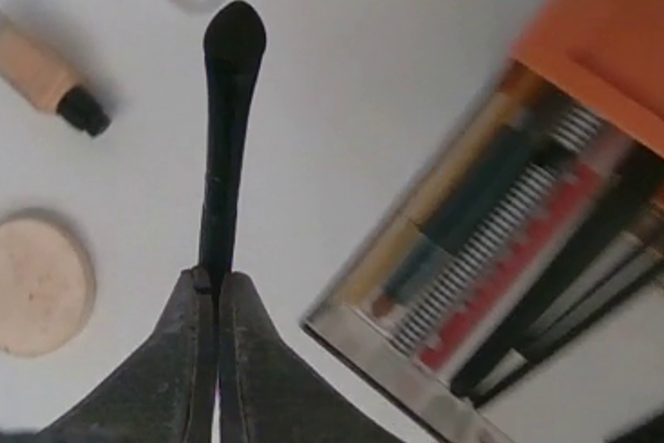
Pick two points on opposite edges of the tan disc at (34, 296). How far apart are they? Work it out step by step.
True size ≈ 8.6 cm
Edges: (0, 227), (60, 347)
Apparent size = √((60 − 0)² + (347 − 227)²) = 134 px
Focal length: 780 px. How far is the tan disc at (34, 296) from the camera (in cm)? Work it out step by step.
Depth = focal length × true size ÷ apparent size = 780 × 8.6 ÷ 134 = 50.1 cm
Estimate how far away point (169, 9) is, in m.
0.49
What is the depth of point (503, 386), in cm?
28.0
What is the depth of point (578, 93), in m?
0.22
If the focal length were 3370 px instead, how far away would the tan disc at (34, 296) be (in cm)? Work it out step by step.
Depth = focal length × true size ÷ apparent size = 3370 × 8.6 ÷ 134 = 216.3 cm
